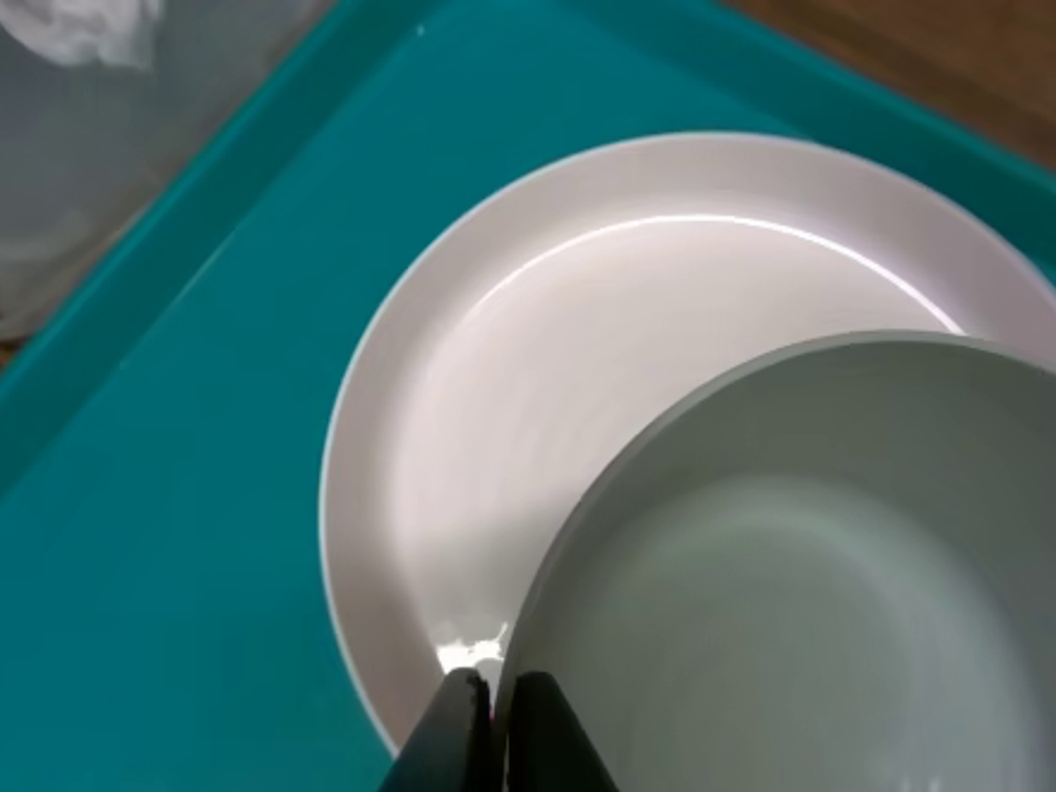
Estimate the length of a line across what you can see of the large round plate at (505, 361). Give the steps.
True size ≈ 17.6 cm
Edge pixels: (319, 533), (964, 212)
Size in the image = √((964 - 319)² + (533 - 212)²) = 720 px
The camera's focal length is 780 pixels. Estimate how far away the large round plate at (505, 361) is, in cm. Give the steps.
Depth = focal length × true size / size in the image = 780 × 17.6 / 720 = 19.1 cm
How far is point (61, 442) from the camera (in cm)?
21.3
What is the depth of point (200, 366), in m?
0.218
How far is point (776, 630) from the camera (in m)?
0.132
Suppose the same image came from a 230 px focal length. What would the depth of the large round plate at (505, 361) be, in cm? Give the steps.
Depth = focal length × true size / size in the image = 230 × 17.6 / 720 = 5.6 cm
